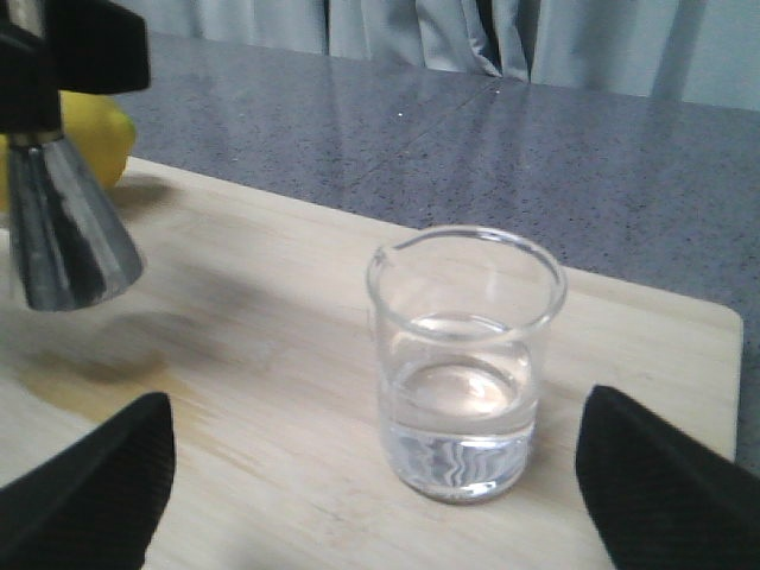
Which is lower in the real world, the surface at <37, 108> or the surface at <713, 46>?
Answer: surface at <713, 46>
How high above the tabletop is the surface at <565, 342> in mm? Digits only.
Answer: 0
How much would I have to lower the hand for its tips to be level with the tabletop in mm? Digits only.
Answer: 48
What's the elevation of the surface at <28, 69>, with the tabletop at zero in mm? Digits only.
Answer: 105
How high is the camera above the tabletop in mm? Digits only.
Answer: 139
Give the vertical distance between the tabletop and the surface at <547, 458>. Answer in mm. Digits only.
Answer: 0
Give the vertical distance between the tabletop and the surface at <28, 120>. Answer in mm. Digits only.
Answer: 92
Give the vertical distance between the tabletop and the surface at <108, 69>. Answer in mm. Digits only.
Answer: 96
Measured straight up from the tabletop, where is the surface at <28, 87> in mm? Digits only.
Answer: 101
